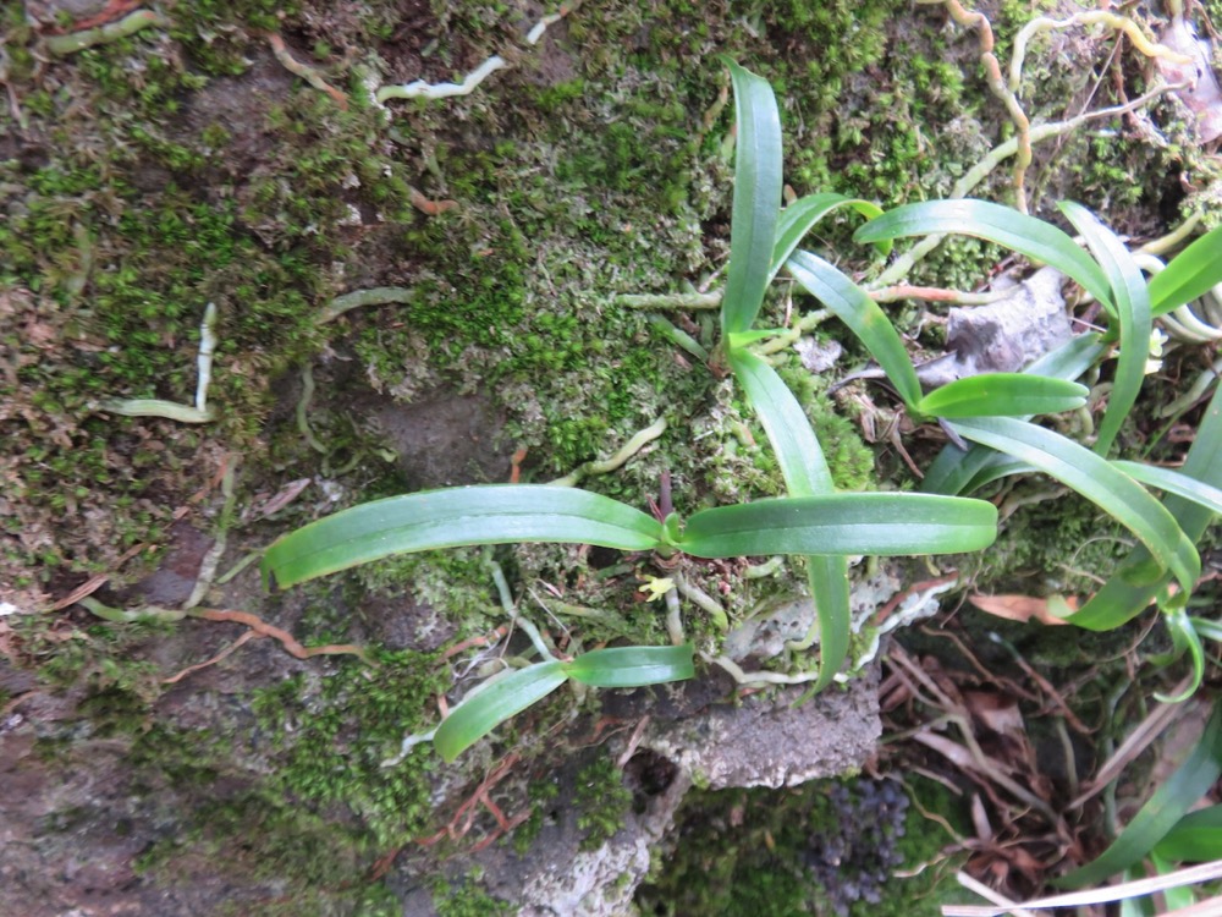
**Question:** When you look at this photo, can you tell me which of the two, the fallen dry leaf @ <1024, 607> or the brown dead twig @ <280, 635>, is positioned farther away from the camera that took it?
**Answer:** The fallen dry leaf

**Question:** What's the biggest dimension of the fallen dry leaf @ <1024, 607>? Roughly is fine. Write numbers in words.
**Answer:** Three centimetres

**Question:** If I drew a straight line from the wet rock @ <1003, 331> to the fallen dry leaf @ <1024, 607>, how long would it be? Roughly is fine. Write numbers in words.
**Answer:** Eight centimetres

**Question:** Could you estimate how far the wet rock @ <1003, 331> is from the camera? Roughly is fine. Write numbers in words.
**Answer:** Nineteen centimetres

